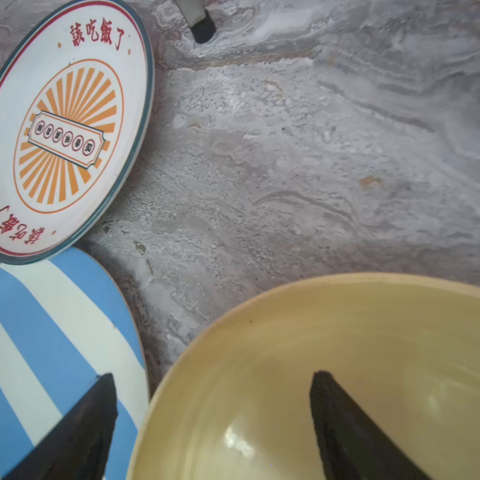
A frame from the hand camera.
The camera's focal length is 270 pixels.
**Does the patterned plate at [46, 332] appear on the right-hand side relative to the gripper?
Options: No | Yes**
No

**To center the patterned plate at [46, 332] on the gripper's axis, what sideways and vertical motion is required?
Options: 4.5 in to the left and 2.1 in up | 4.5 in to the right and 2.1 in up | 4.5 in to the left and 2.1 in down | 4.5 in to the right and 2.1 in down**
4.5 in to the left and 2.1 in down

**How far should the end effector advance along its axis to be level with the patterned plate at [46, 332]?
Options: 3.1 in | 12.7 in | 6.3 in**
3.1 in

